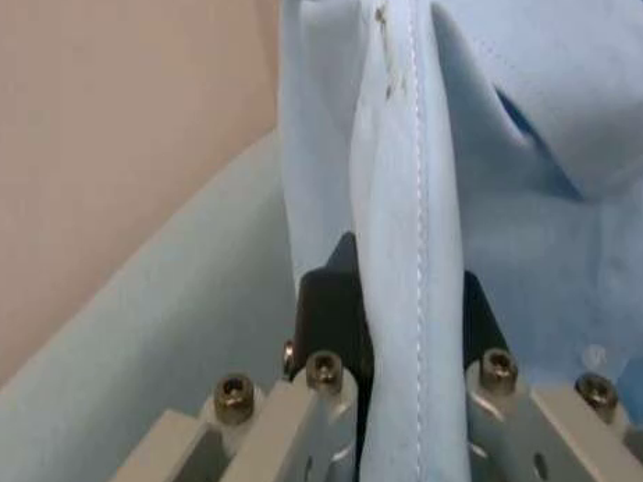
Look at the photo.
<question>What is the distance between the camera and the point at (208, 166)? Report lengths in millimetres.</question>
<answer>684 mm.</answer>
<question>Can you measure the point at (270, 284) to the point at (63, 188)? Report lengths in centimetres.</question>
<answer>25.6 cm.</answer>
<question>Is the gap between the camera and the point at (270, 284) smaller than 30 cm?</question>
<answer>No.</answer>
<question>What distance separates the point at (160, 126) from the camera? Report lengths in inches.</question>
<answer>23.9 in.</answer>
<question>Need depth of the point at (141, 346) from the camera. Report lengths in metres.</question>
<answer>0.464 m.</answer>
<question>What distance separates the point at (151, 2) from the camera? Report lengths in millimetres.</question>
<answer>585 mm.</answer>
